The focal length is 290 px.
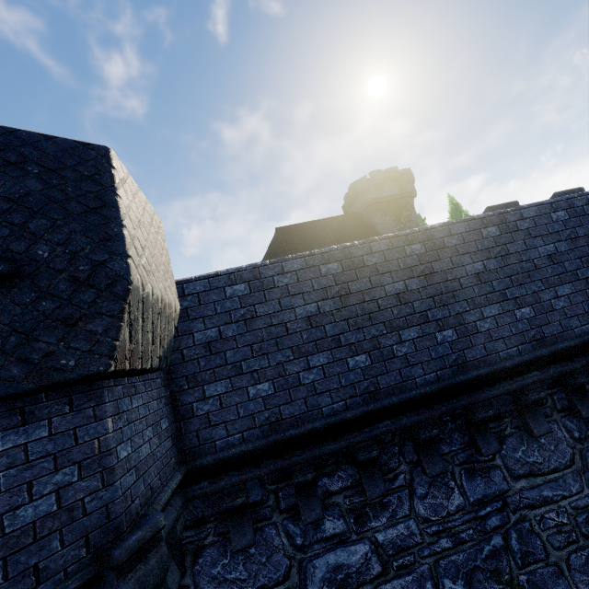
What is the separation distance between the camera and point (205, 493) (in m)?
3.88

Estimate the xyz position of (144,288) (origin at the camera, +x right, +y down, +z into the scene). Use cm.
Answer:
(-122, -5, 240)

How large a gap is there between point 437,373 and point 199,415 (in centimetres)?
357

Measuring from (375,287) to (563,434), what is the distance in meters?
4.21

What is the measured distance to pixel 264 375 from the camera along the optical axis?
166 inches

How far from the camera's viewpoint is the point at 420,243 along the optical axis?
5.00m

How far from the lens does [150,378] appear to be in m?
3.48

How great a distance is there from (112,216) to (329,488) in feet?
15.0

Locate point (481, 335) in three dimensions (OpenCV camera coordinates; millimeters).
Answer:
(3028, 662, 4762)

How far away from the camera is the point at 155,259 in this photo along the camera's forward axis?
2.89 meters

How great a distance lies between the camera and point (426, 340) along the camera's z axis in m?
4.63

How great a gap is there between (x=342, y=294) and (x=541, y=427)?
13.1 ft

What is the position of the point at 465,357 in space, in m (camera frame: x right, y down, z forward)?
(2.69, 0.99, 4.64)

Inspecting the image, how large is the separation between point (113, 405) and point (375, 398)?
3.35m

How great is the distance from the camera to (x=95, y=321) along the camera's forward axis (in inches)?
81.4

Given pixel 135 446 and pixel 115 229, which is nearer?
pixel 115 229

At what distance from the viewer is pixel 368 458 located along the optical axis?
168 inches

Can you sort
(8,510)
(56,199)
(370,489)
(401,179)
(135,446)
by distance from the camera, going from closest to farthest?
(8,510) < (56,199) < (135,446) < (370,489) < (401,179)

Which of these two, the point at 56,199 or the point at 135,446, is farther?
the point at 135,446

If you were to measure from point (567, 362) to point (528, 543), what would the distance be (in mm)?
2936

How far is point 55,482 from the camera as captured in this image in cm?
203

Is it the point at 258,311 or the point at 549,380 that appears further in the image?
the point at 549,380

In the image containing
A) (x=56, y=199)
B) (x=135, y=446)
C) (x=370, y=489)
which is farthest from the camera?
(x=370, y=489)
